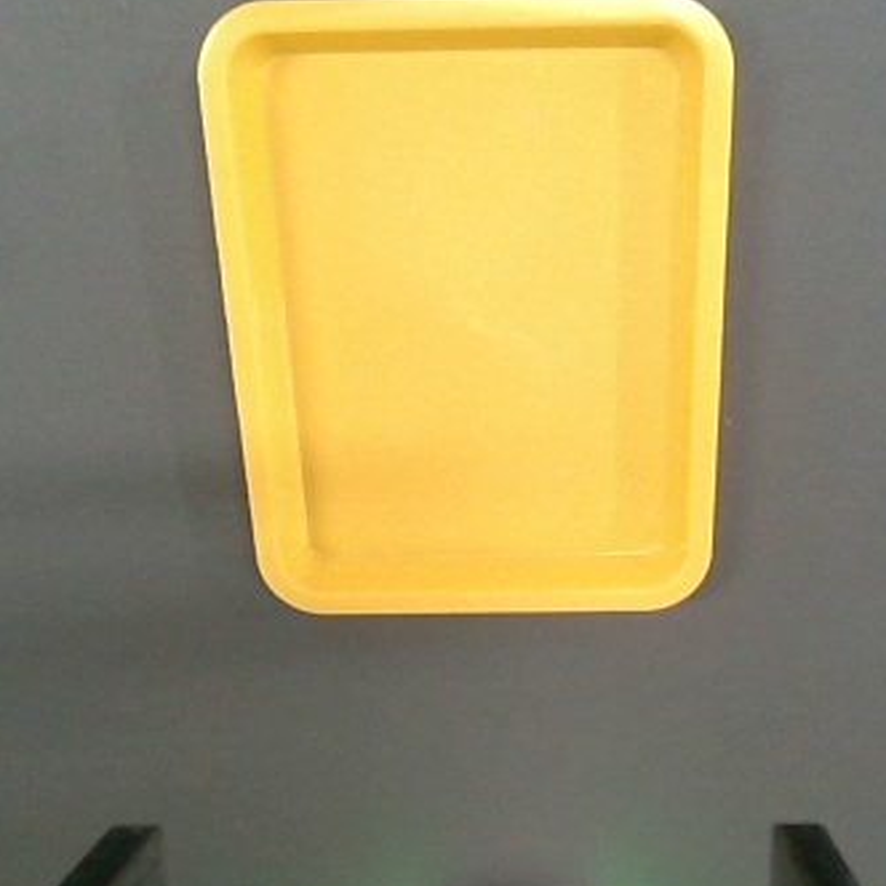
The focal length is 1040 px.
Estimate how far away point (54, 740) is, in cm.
68.8
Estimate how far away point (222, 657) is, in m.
0.663
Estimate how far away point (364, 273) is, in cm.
57.1
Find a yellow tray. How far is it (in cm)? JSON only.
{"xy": [471, 188], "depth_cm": 55.4}
